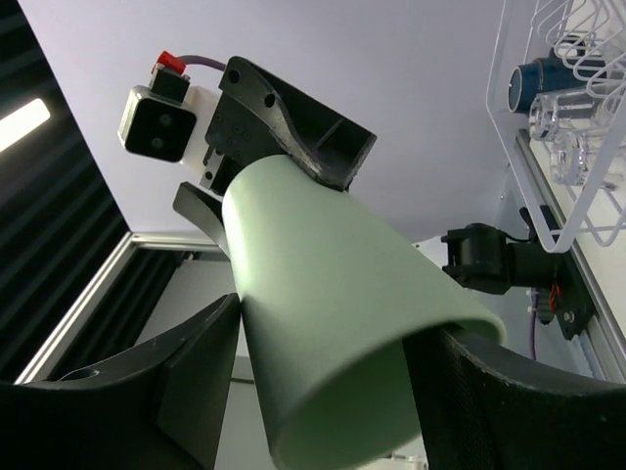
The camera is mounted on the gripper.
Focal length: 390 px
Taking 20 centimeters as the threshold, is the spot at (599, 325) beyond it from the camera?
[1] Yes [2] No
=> 1
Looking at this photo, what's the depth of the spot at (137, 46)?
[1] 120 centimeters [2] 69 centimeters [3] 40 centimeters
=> 2
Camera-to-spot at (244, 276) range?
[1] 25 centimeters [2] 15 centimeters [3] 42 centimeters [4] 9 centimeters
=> 2
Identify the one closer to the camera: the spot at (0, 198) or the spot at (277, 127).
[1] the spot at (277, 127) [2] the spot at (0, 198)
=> 1
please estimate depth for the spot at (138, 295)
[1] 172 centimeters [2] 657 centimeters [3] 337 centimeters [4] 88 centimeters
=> 3
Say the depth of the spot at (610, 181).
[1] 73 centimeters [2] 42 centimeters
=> 2
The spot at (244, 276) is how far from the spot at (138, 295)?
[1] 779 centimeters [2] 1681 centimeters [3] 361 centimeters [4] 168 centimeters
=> 3
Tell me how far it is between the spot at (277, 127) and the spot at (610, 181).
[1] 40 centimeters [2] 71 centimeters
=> 1
